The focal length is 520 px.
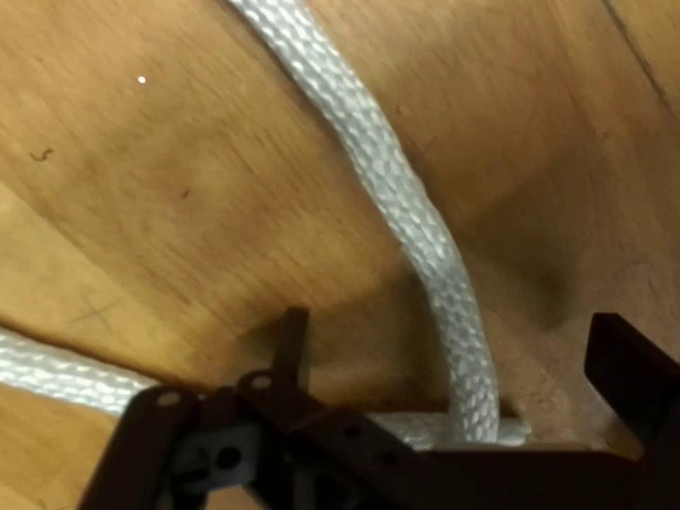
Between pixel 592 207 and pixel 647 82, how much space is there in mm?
37

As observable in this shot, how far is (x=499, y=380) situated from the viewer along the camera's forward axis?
16.9 cm

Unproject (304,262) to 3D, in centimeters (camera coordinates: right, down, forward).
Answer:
(-1.0, 0.2, 15.2)

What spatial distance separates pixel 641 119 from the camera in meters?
0.146

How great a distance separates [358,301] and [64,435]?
0.101 m

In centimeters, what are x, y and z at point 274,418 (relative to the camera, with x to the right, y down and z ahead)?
(-1.3, 3.2, 10.2)

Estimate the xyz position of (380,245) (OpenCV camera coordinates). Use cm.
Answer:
(1.2, -0.3, 15.2)

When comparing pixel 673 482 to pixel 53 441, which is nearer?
pixel 673 482

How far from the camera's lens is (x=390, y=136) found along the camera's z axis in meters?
0.131

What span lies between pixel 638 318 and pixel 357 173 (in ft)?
0.343

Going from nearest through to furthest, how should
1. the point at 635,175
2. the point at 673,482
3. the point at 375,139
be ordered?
the point at 673,482 → the point at 375,139 → the point at 635,175

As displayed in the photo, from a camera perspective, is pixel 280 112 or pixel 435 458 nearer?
pixel 435 458

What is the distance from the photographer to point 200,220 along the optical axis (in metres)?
0.146

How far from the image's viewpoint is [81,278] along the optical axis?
14.9 centimetres

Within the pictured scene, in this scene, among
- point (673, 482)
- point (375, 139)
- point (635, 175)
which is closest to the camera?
point (673, 482)

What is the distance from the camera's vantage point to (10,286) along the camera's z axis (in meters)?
0.148

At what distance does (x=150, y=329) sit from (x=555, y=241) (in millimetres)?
124

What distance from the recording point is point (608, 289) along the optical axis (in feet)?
0.529

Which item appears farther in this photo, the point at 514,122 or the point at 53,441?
the point at 53,441

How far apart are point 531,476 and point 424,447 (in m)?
0.077

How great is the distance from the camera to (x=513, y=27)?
136 millimetres

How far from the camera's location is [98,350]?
156mm

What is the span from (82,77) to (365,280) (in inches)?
3.62
